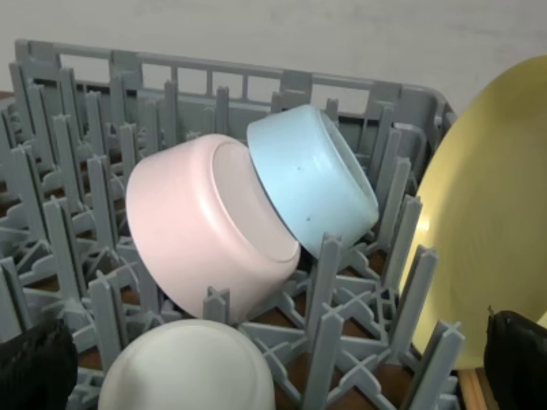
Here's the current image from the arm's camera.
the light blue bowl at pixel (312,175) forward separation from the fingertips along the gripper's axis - 0.175 meters
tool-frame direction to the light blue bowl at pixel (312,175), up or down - down
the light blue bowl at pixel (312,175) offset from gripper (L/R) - right by 0.024 meters
